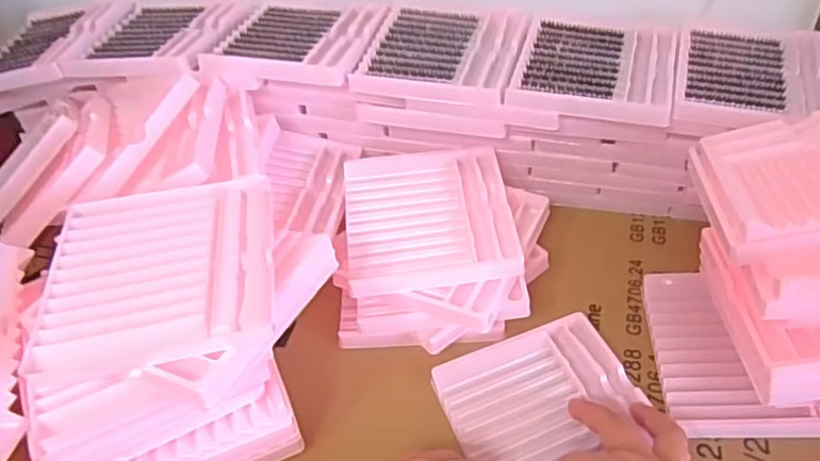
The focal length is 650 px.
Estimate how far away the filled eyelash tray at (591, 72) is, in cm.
56.2
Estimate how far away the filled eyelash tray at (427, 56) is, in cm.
58.0
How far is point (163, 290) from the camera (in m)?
0.388
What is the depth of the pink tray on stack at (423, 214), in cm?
52.9
